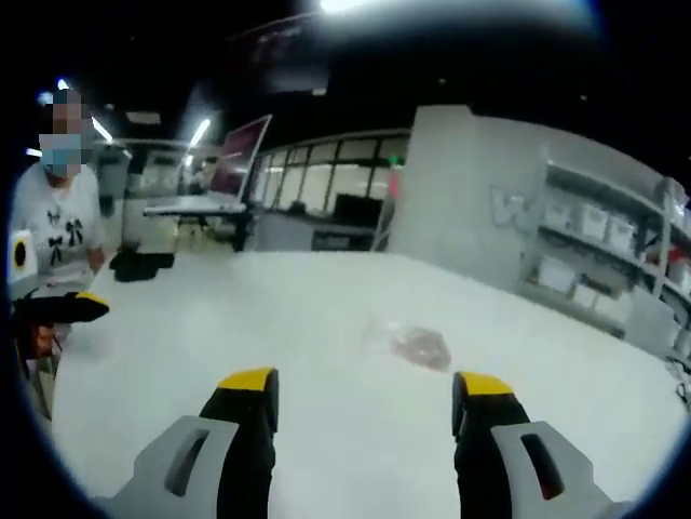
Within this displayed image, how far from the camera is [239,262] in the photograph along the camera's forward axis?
0.519 metres

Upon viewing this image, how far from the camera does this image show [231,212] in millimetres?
487

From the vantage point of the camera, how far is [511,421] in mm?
62

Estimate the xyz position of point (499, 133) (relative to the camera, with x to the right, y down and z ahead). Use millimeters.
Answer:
(1577, -1499, 1866)

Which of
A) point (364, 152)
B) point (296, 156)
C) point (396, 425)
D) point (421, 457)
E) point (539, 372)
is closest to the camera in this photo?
point (421, 457)

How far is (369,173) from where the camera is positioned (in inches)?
144.38

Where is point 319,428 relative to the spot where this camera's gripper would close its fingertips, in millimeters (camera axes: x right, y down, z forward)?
(-44, 79, 28)

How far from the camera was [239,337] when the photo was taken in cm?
24.7

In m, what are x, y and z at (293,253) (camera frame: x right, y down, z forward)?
(-0.213, -0.048, 0.733)

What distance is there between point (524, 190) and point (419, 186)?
1.259 metres

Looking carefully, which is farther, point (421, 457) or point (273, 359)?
point (273, 359)

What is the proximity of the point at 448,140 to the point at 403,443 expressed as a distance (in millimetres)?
2916

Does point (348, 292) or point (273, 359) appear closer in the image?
point (273, 359)

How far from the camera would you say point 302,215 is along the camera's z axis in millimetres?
2536

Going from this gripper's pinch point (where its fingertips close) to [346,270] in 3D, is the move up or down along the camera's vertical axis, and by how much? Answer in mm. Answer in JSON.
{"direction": "up", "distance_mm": 47}

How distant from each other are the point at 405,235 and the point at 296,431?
107.50 inches

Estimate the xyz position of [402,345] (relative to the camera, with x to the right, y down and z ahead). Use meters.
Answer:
(0.065, 0.113, 0.318)

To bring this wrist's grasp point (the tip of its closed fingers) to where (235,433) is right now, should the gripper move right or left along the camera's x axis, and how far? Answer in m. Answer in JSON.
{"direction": "left", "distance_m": 0.050}

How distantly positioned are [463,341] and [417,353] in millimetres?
115

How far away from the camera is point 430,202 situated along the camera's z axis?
250.3cm

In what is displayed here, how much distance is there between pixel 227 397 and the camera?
7.0cm

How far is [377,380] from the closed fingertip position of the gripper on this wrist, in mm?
129

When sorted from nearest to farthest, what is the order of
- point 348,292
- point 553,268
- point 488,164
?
1. point 348,292
2. point 553,268
3. point 488,164

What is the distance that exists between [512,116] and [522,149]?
1.489 ft

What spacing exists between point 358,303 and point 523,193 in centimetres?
229.1

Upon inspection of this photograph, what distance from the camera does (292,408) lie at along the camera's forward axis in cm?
17.1

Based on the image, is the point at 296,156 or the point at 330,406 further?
the point at 296,156
